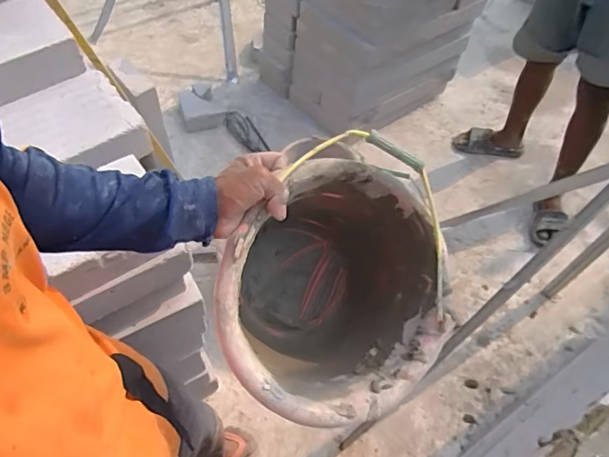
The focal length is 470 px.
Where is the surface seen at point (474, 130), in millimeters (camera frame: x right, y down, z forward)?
(731, -424, 2090)

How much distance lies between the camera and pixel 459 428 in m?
1.397

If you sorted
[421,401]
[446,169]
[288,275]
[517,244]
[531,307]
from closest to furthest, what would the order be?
1. [288,275]
2. [421,401]
3. [531,307]
4. [517,244]
5. [446,169]

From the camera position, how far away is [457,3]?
1831 millimetres

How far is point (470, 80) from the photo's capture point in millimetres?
2417

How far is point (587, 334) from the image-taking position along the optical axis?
161.9cm

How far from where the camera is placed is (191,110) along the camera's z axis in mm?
2053

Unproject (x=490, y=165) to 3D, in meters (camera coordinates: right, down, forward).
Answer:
(0.769, -0.261, 2.015)

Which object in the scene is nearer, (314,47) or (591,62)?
(591,62)

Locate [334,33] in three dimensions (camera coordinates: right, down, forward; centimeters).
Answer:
(11.2, -74.2, 179.3)

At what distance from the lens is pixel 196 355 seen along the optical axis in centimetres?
106.3

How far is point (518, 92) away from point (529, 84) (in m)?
0.055

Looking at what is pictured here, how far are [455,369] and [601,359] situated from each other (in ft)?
1.521

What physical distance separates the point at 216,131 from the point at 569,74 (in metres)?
1.596

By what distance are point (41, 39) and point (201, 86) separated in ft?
4.672

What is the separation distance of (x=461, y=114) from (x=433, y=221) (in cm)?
182.6

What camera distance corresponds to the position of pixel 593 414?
0.595 meters

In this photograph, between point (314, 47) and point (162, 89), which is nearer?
point (314, 47)

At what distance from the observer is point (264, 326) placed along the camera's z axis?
0.686 metres

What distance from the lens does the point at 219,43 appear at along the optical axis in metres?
2.500

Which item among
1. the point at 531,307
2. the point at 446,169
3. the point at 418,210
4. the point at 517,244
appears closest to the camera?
the point at 418,210

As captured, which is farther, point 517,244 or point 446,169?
point 446,169

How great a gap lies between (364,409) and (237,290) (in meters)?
0.198
